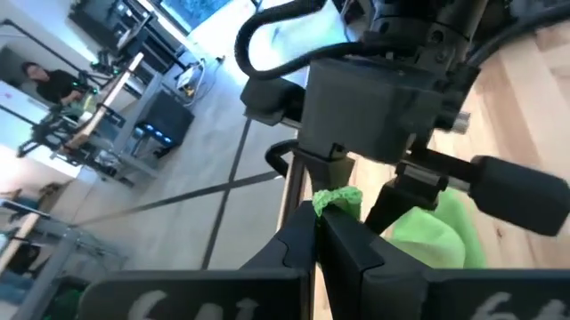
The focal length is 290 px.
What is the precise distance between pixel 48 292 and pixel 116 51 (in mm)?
2785

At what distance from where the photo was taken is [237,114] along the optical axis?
284.3 centimetres

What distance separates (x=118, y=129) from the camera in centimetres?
304.6

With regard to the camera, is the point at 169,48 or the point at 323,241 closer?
the point at 323,241

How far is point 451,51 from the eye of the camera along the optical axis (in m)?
0.15

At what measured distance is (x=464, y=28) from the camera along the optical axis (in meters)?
0.15

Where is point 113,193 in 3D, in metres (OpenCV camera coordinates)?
(-2.306, 0.403, 3.793)

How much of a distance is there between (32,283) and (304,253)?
3.07 m

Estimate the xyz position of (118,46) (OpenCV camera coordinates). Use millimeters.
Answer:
(-2094, -1446, 3545)

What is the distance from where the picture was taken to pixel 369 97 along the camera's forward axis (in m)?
0.12

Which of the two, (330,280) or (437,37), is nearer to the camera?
(330,280)

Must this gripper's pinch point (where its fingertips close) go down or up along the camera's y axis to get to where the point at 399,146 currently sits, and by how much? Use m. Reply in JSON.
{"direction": "up", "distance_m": 0.026}

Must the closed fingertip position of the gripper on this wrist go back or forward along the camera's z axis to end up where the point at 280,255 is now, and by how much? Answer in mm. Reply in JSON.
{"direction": "back", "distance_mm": 45}

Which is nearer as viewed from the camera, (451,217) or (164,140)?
(451,217)

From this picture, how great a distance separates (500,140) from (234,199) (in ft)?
6.19

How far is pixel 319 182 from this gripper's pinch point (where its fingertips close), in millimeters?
80

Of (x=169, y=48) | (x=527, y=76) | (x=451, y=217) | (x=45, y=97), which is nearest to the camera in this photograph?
(x=451, y=217)

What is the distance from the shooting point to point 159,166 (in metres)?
3.32

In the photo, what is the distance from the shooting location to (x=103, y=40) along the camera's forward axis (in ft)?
11.47

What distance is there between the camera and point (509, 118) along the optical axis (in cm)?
39.3

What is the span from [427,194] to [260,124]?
236.4cm

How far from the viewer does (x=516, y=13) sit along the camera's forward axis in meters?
0.44

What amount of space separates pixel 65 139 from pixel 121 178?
699 millimetres

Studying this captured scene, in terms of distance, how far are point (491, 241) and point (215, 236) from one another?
6.248ft

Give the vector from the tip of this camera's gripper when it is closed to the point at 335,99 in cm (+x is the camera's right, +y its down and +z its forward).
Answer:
(1.2, -4.9, 2.6)

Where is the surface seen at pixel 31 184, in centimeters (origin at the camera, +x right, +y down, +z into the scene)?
(-413.8, 34.8, 460.9)

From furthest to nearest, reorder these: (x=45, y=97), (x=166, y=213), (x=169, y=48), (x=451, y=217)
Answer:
(x=169, y=48) → (x=45, y=97) → (x=166, y=213) → (x=451, y=217)
